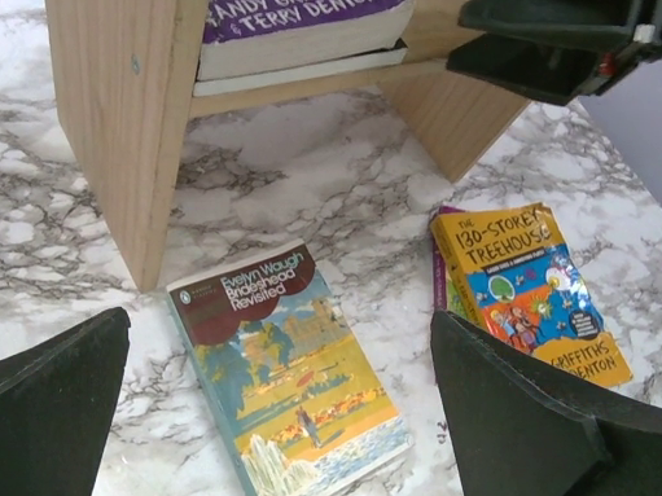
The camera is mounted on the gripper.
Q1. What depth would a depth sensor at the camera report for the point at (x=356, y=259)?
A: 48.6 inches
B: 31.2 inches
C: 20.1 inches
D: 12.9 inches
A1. C

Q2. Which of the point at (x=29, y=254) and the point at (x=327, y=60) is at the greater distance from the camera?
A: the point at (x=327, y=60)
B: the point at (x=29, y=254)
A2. B

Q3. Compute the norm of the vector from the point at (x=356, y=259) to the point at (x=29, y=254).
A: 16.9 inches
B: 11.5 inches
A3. B

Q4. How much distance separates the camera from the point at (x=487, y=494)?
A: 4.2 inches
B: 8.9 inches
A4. A

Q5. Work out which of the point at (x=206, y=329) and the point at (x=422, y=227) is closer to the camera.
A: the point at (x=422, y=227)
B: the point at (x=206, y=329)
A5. B

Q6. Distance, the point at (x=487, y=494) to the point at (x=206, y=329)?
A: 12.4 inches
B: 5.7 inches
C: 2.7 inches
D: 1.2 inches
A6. A

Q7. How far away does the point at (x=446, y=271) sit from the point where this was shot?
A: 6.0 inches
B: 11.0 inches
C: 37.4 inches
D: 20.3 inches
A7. D

